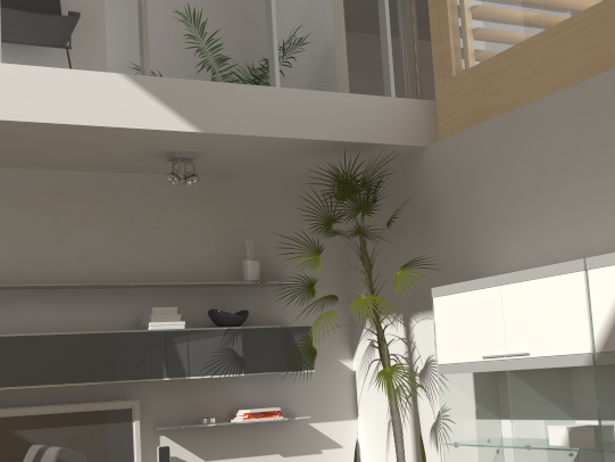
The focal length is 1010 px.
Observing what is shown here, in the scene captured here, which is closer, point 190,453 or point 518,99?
point 518,99

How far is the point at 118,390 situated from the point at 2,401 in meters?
0.71

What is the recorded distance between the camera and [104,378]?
19.6 feet

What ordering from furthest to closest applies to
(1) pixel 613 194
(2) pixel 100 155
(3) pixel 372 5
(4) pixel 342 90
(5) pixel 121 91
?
(3) pixel 372 5 > (4) pixel 342 90 > (2) pixel 100 155 > (5) pixel 121 91 > (1) pixel 613 194

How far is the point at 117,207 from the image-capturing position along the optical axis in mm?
6497

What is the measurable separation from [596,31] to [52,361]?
3.51m

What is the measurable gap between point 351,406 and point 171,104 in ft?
8.66

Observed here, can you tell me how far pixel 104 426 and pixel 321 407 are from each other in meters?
1.56

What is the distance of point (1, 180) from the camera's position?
6188mm

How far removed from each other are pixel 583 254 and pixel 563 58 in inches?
42.3

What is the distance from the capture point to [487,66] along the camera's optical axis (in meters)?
5.96

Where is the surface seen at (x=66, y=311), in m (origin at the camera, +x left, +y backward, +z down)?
(1.50, -6.24, 0.50)

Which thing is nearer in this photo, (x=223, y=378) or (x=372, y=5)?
(x=223, y=378)

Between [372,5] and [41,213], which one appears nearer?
[41,213]

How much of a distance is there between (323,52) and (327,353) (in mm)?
2293

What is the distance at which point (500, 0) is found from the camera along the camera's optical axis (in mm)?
5858

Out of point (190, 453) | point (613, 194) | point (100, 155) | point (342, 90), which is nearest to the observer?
point (613, 194)

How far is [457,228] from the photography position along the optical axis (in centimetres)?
602

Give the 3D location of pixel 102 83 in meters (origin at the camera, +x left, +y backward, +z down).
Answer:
(1.10, -5.42, -0.79)

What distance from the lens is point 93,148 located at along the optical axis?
19.2 ft

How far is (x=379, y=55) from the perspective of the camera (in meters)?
12.3

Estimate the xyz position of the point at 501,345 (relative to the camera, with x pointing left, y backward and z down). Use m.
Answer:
(-0.97, -5.00, 0.57)

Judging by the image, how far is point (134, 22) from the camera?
7.96 metres
